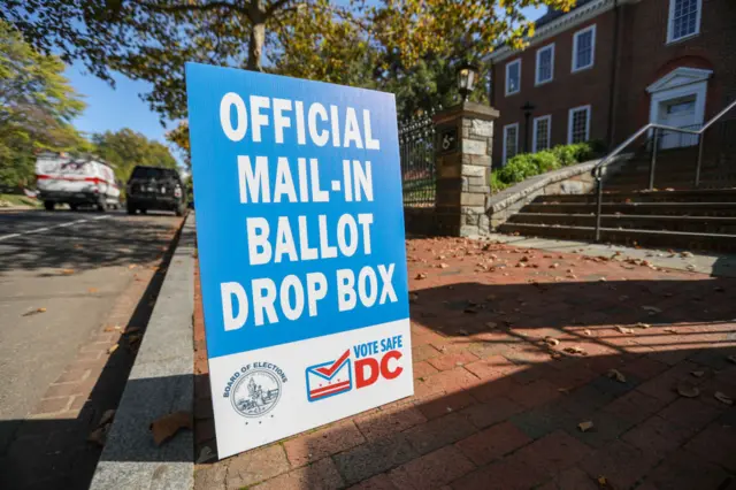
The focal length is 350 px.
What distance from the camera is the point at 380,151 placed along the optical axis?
1.79 meters

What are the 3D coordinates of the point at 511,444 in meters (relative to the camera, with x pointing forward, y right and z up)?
(1.50, 0.61, -0.85)

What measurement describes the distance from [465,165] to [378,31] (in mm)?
4806

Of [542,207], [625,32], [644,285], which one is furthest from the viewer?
[625,32]

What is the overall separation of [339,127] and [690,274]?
4543 mm

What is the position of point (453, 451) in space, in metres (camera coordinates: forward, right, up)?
(1.46, 0.36, -0.86)

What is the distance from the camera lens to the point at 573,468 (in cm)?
136

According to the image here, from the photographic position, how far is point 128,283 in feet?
15.5

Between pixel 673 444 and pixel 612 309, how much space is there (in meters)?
1.76

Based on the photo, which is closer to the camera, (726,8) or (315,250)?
(315,250)

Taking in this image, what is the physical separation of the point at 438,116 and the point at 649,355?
6453mm

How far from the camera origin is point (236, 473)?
1355 mm

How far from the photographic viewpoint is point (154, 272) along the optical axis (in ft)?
17.9

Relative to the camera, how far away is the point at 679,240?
544 centimetres

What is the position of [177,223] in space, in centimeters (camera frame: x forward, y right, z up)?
(1268, -687, 77)

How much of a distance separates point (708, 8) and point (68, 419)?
1965cm

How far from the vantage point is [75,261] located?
570cm

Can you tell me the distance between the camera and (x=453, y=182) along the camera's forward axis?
7352 millimetres

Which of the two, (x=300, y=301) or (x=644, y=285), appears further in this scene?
(x=644, y=285)

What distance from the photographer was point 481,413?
67.2 inches

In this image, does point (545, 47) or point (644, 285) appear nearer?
point (644, 285)

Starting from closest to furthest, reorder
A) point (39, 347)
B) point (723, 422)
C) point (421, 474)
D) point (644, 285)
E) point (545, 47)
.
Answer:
point (421, 474)
point (723, 422)
point (39, 347)
point (644, 285)
point (545, 47)

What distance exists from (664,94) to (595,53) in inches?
147
